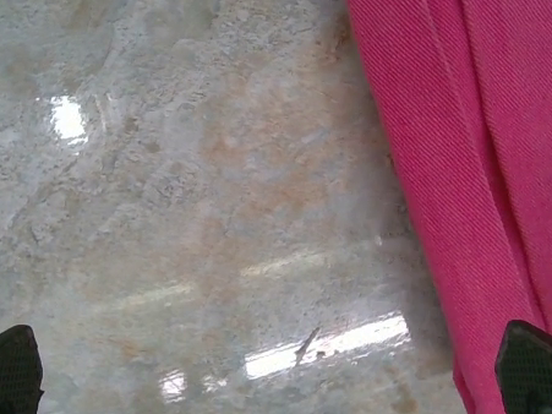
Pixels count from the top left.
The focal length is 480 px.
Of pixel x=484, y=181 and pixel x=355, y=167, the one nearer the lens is pixel x=484, y=181.
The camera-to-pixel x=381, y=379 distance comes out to 24.0 cm.
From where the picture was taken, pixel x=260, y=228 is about 22.0 cm away.
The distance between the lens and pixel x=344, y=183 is 22.2 cm.
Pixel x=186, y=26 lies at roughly 20.2 cm from the camera.
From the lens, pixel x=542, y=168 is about 20.6 cm away.
